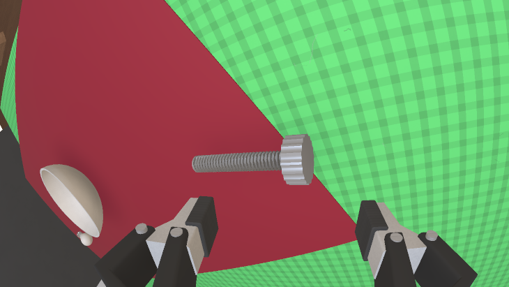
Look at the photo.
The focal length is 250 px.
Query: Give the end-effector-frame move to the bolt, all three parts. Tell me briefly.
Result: It needs 0 centimetres right, 1 centimetre up and 3 centimetres forward.
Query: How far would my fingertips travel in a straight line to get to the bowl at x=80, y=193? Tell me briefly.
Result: That's about 28 centimetres.
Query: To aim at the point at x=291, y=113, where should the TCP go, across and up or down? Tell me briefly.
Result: Roughly 0 centimetres right and 3 centimetres up.
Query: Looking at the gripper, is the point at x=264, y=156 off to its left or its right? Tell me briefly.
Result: Confirmed: left.
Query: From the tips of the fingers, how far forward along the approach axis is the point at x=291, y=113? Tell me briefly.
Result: That'd be 6 centimetres.
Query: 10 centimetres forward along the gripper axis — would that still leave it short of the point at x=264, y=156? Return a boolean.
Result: false
